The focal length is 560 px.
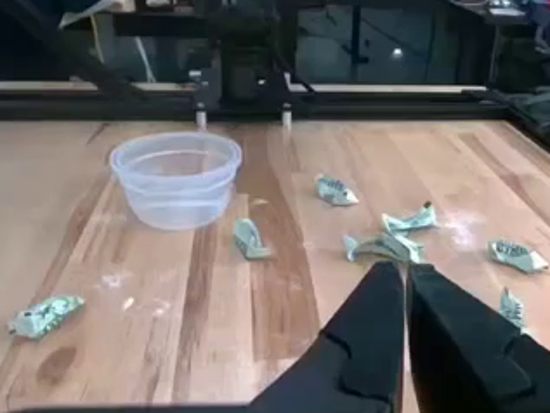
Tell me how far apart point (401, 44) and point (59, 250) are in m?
3.29

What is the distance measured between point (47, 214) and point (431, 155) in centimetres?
39.8

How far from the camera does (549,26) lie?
2.16 m

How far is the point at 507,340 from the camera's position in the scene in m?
0.07

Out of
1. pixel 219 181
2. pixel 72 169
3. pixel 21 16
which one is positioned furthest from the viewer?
pixel 21 16

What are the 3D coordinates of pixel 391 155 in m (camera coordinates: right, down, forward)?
(0.135, -0.059, 0.633)

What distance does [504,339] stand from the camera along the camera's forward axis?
70 millimetres

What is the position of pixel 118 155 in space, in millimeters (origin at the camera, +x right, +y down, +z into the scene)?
(-127, -43, 488)

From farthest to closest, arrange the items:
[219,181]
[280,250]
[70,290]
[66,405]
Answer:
[219,181]
[280,250]
[70,290]
[66,405]

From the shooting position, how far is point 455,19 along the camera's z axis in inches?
99.22

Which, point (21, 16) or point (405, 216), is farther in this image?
point (21, 16)

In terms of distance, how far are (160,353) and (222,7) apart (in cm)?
30.1

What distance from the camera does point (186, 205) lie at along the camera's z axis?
18.69 inches

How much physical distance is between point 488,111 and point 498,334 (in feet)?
2.48

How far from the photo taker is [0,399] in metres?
0.32

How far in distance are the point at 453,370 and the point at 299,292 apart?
0.33 meters

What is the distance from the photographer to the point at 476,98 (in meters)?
0.81

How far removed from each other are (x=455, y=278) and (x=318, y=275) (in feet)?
0.34

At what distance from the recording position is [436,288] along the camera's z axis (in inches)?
3.55

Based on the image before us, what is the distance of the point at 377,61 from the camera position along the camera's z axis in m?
3.49

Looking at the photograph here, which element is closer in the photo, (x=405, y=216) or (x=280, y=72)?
(x=405, y=216)

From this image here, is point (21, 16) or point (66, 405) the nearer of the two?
point (66, 405)

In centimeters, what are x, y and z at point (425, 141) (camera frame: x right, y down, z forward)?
(18.8, -8.1, 67.7)
